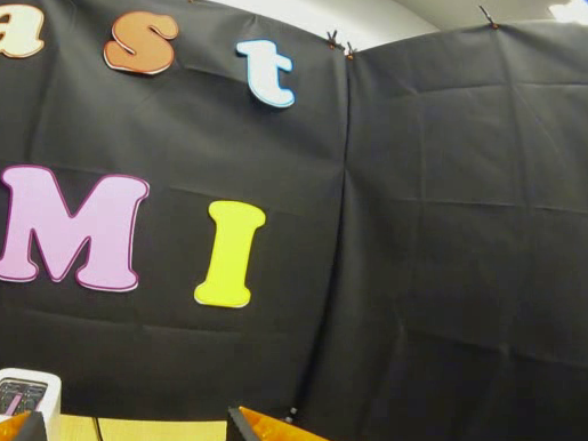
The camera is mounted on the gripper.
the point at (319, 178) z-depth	45.6 inches
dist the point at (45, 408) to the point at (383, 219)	39.3 inches
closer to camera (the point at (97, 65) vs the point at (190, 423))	The point at (190, 423)
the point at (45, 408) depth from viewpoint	15.0 inches
